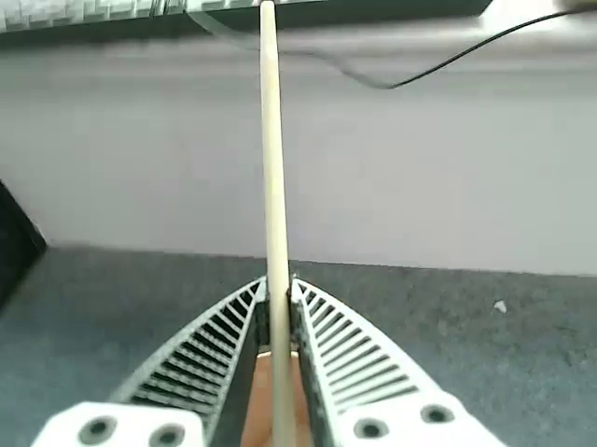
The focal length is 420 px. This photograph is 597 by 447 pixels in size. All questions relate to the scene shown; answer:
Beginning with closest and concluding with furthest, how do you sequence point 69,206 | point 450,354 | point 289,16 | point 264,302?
point 264,302
point 289,16
point 450,354
point 69,206

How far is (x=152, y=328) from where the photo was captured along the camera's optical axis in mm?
463

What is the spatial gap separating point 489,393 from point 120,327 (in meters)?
0.379

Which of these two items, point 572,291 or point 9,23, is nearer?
point 9,23

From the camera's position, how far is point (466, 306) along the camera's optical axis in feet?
1.425

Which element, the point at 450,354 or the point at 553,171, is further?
the point at 450,354

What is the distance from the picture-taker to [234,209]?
464 mm

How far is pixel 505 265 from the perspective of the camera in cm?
45.1

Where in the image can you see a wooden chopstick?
(271, 140)

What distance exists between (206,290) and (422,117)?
0.992ft

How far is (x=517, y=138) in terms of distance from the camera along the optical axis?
0.342 metres

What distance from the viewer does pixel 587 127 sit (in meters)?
0.325

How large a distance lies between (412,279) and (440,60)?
0.252 metres

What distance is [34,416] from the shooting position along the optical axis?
0.409 metres

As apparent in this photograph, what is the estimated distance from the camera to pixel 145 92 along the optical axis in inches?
14.70

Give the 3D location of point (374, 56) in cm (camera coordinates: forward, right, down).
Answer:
(28.7, 5.2, -11.3)

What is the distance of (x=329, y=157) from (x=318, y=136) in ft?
0.083

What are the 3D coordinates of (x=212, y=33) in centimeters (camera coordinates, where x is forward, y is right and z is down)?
(29.5, -5.9, -13.2)
